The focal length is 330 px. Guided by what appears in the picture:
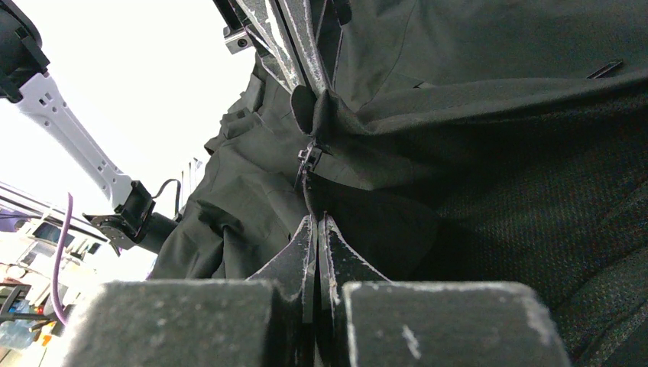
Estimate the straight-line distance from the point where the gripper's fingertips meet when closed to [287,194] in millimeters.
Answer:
193

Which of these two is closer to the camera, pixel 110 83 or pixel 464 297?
pixel 464 297

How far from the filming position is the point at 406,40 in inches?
13.86

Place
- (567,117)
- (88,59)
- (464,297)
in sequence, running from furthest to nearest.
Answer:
(88,59) > (567,117) > (464,297)

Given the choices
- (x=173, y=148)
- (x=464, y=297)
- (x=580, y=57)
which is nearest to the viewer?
(x=464, y=297)

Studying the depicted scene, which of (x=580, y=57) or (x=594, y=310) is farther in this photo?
(x=580, y=57)

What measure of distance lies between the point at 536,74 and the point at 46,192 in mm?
922

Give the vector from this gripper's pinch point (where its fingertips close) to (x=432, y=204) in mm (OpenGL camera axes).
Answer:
(84, 2, -97)

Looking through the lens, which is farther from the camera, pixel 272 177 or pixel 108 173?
pixel 108 173

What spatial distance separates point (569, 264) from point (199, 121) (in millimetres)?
789

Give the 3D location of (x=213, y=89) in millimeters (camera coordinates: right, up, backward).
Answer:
(-258, 225, -782)

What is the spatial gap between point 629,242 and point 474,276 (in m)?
0.078

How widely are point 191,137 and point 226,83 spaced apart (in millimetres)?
159

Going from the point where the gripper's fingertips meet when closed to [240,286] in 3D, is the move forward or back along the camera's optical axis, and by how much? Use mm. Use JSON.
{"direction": "back", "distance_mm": 115}

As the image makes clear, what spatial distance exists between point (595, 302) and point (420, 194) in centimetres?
11.5

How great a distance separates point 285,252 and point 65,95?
2.697ft

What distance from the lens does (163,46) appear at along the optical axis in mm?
709

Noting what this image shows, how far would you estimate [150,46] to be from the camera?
2.300ft

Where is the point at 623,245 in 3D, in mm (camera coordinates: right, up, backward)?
(152, -31, -166)

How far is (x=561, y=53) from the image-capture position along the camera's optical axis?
9.24 inches

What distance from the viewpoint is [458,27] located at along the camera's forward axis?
30.6 cm

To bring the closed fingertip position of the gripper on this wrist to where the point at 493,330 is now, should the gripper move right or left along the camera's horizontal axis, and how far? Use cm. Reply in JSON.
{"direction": "right", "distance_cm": 1.8}

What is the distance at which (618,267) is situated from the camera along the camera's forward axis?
0.533ft

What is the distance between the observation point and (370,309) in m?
0.033

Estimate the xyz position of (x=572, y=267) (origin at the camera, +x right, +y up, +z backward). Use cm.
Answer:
(13.5, -4.5, -17.6)

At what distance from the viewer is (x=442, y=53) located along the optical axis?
0.316 meters

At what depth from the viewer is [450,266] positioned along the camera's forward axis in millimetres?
223
